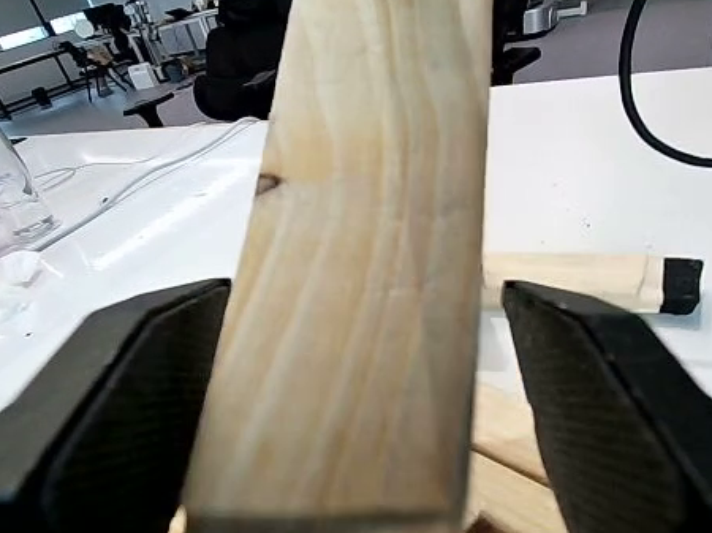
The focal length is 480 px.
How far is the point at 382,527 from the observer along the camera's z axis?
66 mm

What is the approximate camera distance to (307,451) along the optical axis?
0.070 meters

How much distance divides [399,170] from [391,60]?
2.3 cm

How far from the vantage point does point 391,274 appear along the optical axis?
7.9 cm

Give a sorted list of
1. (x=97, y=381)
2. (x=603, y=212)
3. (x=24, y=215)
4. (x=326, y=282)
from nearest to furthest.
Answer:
(x=97, y=381), (x=326, y=282), (x=603, y=212), (x=24, y=215)

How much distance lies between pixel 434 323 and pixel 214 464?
1.53 inches

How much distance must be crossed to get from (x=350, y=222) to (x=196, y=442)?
42 mm

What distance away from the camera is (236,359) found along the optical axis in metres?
0.076

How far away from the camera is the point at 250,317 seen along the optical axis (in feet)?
0.257

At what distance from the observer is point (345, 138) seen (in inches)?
3.45

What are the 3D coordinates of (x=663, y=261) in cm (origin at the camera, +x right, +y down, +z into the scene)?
(17.6, -0.3, 27.3)

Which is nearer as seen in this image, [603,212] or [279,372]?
[279,372]

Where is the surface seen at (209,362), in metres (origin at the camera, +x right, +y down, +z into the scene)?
(-0.023, 0.015, 0.076)

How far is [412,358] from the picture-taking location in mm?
74

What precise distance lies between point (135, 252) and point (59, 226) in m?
0.189

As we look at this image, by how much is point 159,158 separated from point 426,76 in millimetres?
772

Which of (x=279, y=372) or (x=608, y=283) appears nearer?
(x=279, y=372)

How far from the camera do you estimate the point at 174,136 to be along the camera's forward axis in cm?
87.1

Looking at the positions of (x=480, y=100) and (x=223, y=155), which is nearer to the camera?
(x=480, y=100)

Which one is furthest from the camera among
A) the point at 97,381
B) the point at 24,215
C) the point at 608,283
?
the point at 24,215

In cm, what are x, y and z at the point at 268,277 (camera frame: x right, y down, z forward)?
(-1.5, 0.2, 8.0)

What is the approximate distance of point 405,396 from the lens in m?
0.072
